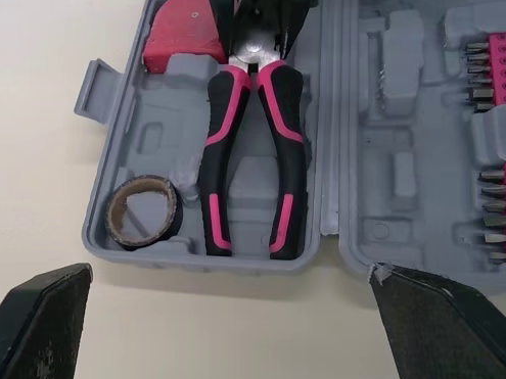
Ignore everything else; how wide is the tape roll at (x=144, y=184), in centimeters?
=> Something like 4.1cm.
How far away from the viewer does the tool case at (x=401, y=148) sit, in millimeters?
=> Looks like 199mm.
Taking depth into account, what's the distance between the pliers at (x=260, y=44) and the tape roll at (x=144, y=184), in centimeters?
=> It comes to 9.6cm.
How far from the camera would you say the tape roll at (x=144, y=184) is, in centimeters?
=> 22.2cm or so.
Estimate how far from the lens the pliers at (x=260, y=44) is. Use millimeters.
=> I'd estimate 212mm.
